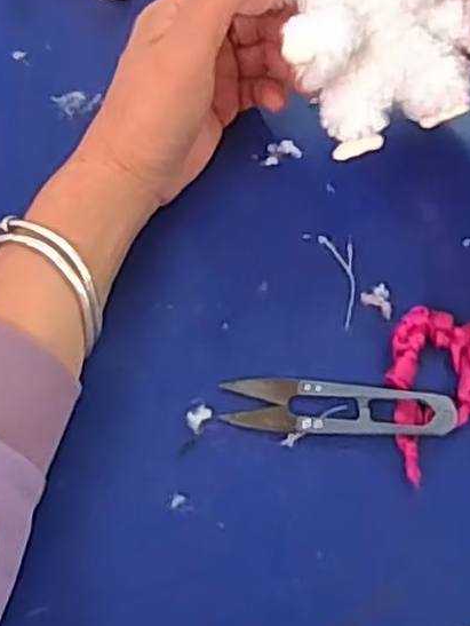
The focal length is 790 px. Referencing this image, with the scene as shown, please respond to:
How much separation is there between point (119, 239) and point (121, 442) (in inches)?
3.52

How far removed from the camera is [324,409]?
0.373 m

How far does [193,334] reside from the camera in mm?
382

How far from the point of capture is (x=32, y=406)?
32.3cm

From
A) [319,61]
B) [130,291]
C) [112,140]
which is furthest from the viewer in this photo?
[130,291]

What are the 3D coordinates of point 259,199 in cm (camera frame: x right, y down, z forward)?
(1.2, -5.9, 40.2)

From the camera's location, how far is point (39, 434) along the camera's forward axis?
12.99 inches

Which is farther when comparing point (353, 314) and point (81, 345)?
point (353, 314)

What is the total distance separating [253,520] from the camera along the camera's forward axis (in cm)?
36.1

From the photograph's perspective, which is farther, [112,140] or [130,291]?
[130,291]

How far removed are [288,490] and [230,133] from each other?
7.06 inches

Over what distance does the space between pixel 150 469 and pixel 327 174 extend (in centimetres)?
16.9

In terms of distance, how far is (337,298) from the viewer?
389 millimetres

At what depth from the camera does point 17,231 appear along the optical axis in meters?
0.343

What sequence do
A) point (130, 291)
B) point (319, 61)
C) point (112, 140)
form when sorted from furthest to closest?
point (130, 291) → point (112, 140) → point (319, 61)

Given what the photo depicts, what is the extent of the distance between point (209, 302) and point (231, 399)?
0.047 meters

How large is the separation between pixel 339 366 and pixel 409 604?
0.329 ft

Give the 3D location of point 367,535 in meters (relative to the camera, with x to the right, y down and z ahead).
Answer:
(0.057, 0.092, 0.358)

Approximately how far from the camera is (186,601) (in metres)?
0.356

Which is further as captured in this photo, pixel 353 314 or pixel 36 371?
pixel 353 314

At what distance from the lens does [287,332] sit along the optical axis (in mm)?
384

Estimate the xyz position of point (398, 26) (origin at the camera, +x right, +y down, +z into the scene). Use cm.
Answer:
(7.1, -12.2, 32.3)

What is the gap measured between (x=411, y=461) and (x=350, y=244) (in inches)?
4.15
